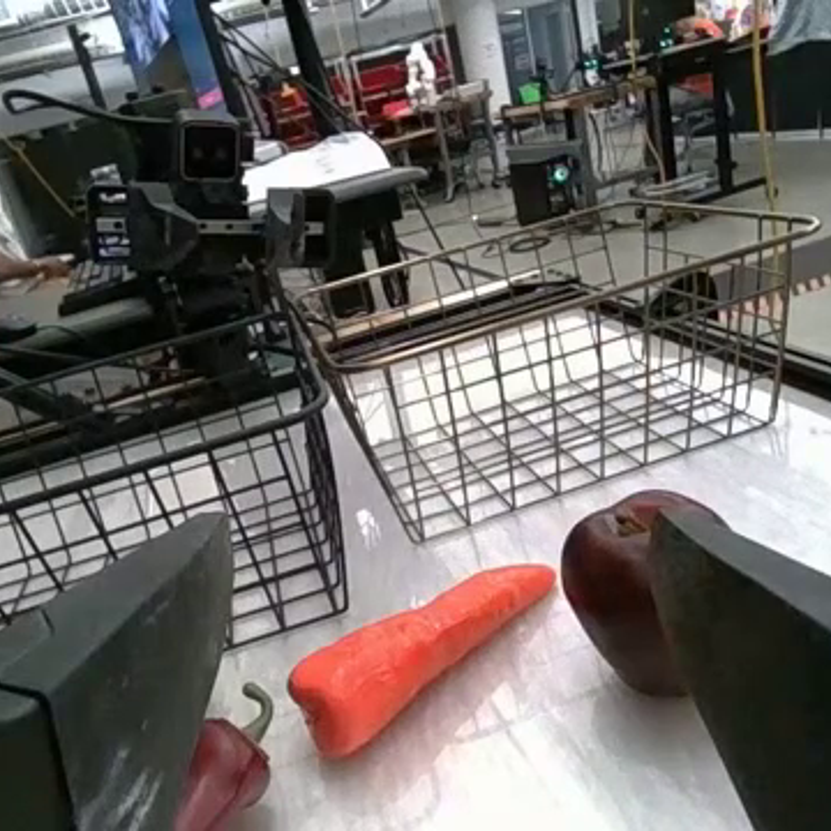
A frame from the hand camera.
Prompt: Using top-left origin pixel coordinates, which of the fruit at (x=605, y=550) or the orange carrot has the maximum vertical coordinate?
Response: the orange carrot

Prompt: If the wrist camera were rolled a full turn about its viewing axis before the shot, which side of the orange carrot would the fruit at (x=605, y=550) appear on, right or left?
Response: right

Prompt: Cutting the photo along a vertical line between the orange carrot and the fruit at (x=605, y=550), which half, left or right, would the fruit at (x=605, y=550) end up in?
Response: right

